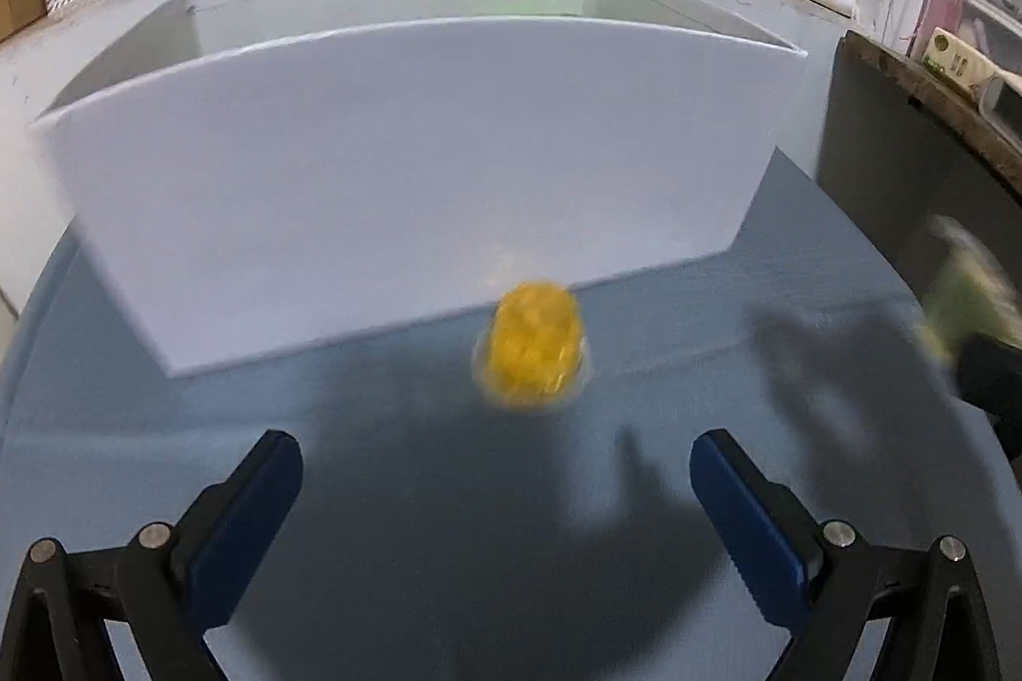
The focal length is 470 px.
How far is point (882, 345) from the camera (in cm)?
20.3
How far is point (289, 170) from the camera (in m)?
0.12
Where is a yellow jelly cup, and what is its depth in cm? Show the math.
Position in the image: (533, 353)
Endpoints: (531, 282), (531, 407)
Span in the image = 407 − 282 = 125 px
Actual span ≈ 4.6 cm
Distance = focal length × actual span / span in the image = 470 × 4.6 / 125 = 17.3 cm
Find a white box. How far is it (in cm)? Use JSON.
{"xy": [416, 165], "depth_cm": 13.8}
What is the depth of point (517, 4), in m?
0.29
